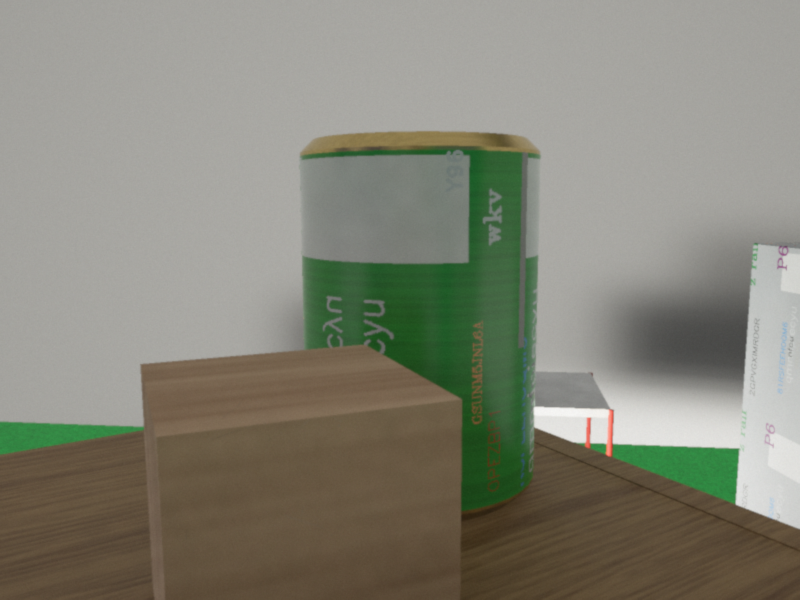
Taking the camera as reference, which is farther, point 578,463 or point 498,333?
point 578,463

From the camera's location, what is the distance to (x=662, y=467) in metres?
4.192

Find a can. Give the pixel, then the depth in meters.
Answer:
(434,278), 0.191 meters

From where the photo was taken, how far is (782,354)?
532 mm

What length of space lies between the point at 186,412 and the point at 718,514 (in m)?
0.161

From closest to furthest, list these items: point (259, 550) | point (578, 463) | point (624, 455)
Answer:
point (259, 550), point (578, 463), point (624, 455)

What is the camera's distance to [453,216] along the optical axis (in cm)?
18.9

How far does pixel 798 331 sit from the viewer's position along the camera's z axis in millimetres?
514

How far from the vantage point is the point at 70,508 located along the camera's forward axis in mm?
217

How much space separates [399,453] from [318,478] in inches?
0.62

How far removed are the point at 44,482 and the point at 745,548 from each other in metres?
0.214

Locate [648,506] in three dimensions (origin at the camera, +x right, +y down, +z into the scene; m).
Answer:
(0.075, 0.062, 0.217)

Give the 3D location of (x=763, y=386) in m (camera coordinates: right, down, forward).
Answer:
(0.281, 0.067, 0.554)

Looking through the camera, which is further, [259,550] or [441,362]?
[441,362]

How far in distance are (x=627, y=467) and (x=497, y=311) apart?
8.9cm

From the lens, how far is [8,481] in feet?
0.779

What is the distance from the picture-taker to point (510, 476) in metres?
0.210

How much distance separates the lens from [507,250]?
0.651 feet
